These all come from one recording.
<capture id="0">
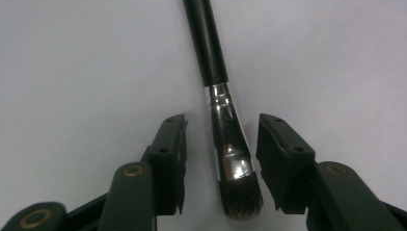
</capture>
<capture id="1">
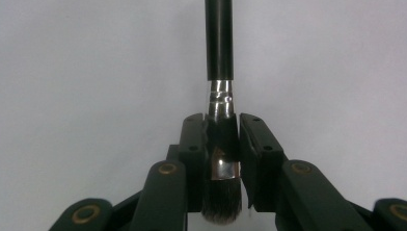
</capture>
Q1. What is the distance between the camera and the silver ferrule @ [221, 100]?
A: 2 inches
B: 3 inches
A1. B

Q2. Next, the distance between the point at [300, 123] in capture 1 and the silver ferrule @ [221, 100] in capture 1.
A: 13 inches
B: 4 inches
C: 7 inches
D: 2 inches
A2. B

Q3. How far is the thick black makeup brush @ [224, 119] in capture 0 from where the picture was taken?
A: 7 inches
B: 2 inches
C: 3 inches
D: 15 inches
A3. C

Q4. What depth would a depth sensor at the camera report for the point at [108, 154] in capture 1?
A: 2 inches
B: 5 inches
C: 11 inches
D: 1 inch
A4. B

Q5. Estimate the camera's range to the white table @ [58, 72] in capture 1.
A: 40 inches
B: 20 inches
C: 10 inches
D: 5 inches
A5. D

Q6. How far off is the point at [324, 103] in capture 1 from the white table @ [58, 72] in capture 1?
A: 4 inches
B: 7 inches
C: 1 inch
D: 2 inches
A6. B

